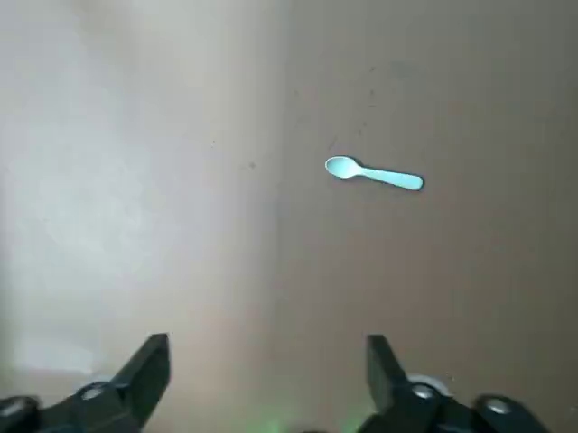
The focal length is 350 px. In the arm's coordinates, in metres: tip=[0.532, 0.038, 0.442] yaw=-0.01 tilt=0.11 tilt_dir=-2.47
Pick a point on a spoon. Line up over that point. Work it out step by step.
Spoon: pixel (344, 167)
Spot straight below the gripper: (307, 203)
Error right in the picture: about 0.058 m
Error up in the picture: about 0.060 m
Picture right, in the arm's axes = (cos(yaw), sin(yaw)) = (cos(-0.01), sin(-0.01)) = (1.000, -0.010)
Picture up, in the arm's axes = (-sin(yaw), cos(yaw)) = (0.010, 1.000)
Move = error right * picture right + error up * picture up = 0.058 * (1.000, -0.010) + 0.060 * (0.010, 1.000) = (0.059, 0.059) m
Target = tip + move = (0.532, 0.038) + (0.059, 0.059) = (0.591, 0.097) m
Length of the move = sqrt(0.059^2 + 0.059^2) = 0.083 m
Already lined up (within 0.02 m)? 0.083 >= 0.02, so no
